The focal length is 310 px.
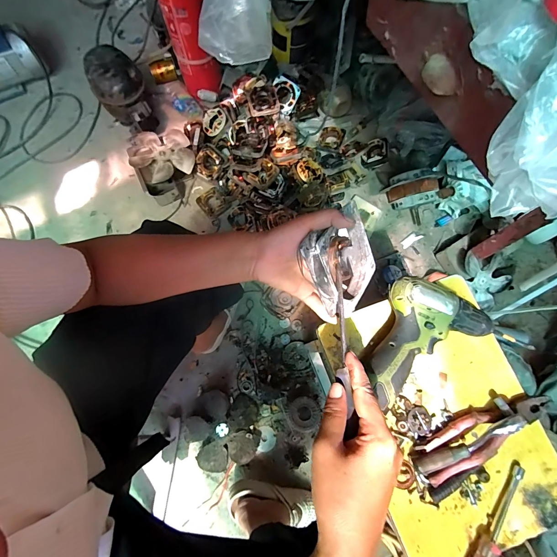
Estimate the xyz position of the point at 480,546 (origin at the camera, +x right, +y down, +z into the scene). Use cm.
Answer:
(24.4, 32.3, 37.4)

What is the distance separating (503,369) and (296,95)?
849mm

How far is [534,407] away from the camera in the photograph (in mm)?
416

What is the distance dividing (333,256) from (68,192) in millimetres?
947

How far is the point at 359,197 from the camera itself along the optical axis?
3.141 feet

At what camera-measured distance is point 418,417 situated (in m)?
0.413

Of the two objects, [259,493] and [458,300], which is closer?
[458,300]

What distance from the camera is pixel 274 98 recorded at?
0.870m

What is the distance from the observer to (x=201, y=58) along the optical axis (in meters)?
0.905

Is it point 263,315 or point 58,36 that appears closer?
point 263,315

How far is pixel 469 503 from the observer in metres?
0.391

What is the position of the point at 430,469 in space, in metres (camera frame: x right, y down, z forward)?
(0.188, 0.236, 0.383)

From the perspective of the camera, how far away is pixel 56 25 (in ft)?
3.572

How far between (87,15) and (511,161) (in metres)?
1.468

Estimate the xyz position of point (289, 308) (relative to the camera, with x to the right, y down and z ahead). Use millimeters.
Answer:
(30, 80, 828)

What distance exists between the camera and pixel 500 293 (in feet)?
3.018

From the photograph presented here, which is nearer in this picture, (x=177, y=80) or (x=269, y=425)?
(x=269, y=425)

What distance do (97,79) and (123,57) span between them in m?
0.103

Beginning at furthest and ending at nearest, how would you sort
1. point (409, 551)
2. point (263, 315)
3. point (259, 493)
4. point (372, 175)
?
point (372, 175) → point (263, 315) → point (259, 493) → point (409, 551)

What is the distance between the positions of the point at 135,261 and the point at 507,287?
0.986 m

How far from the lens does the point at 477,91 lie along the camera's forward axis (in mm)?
341

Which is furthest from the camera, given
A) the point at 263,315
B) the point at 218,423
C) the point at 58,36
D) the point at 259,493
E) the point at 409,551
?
the point at 58,36

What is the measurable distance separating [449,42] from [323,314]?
13.21 inches
